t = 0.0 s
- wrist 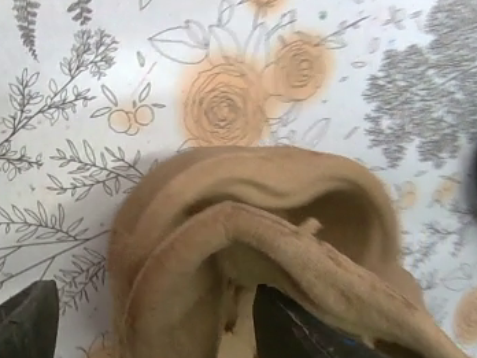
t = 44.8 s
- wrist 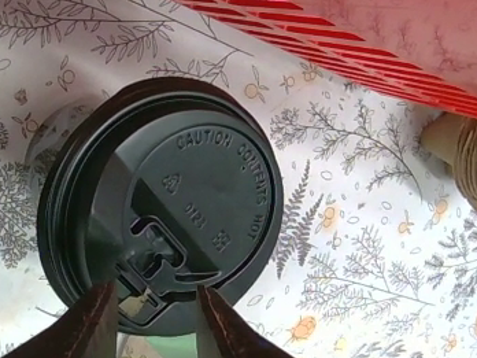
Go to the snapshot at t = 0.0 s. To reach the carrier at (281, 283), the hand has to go right.
